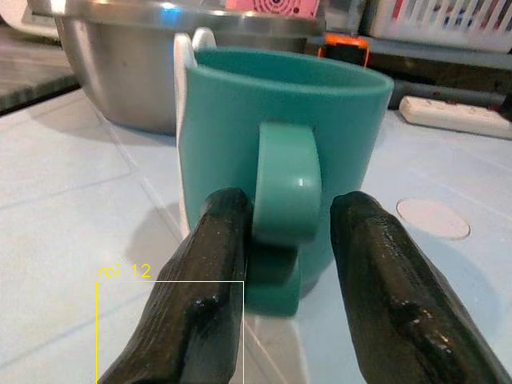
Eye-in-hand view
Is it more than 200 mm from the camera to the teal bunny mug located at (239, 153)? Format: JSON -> {"answer": false}
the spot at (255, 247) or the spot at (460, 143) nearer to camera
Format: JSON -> {"answer": "spot at (255, 247)"}
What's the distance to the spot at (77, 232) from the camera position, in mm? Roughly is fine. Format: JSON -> {"answer_mm": 165}
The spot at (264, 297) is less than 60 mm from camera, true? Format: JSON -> {"answer": false}
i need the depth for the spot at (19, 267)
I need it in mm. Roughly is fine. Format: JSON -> {"answer_mm": 141}
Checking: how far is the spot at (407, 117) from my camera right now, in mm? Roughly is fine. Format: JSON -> {"answer_mm": 396}
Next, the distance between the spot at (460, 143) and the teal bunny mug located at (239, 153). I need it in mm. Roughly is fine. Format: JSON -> {"answer_mm": 348}
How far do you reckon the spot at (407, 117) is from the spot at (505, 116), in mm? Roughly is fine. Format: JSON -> {"answer_mm": 113}
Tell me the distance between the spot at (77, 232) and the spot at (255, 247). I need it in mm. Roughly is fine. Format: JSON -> {"answer_mm": 121}
